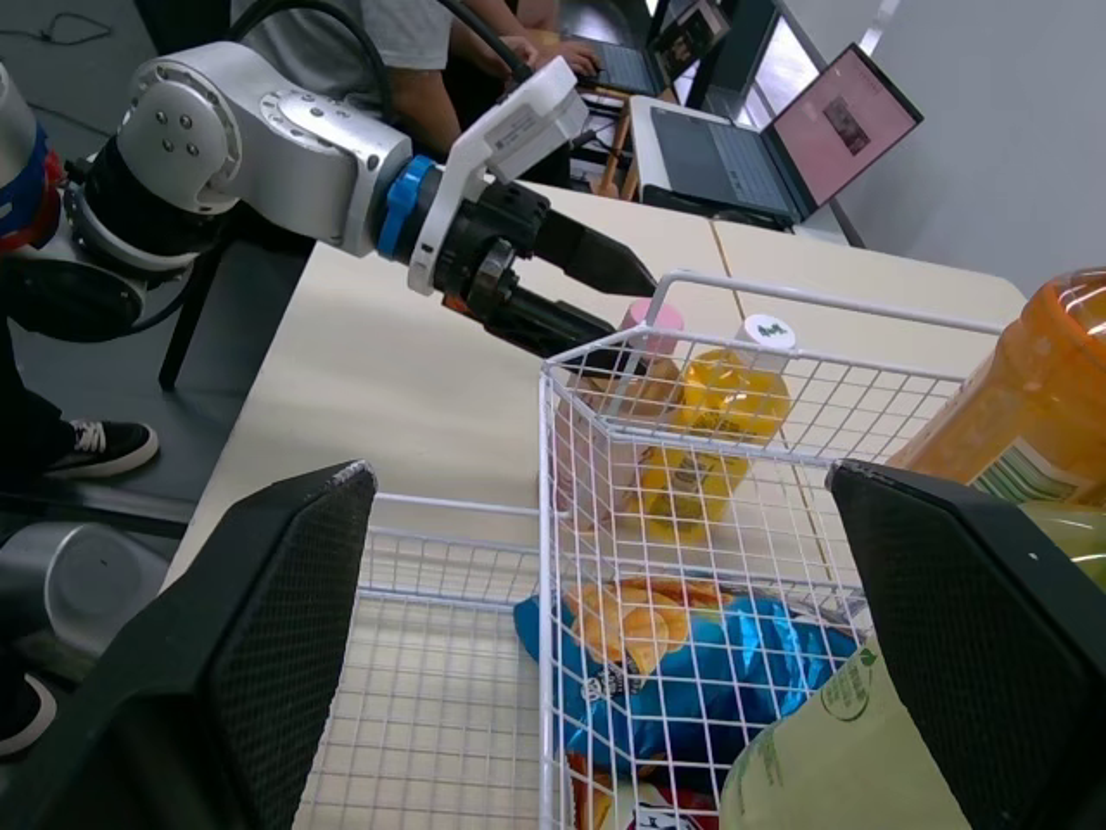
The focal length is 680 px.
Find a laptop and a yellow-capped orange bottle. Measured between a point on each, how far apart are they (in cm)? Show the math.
Laptop: at (778, 173), depth ≈ 115.5 cm
Yellow-capped orange bottle: at (1020, 436), depth ≈ 19.7 cm
Difference across the image ≈ 49.2 cm
Depth difference = 115.5 - 19.7 = 95.8 cm
Distance = √(difference across the image² + depth difference²) = √(49.2² + 95.8²) = 107.7 cm
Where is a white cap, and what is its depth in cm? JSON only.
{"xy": [762, 329], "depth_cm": 34.3}
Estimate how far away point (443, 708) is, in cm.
32.3
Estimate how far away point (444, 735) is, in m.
0.314
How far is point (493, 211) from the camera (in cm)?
30.0
